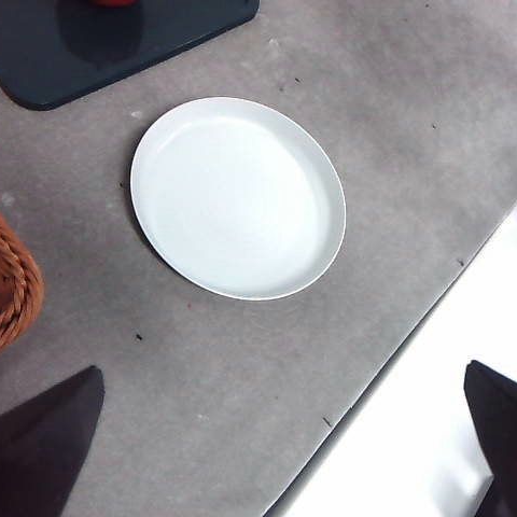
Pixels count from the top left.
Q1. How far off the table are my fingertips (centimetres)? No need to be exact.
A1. 25

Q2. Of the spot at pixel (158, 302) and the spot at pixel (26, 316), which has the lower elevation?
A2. spot at pixel (158, 302)

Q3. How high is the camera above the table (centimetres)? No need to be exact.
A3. 37

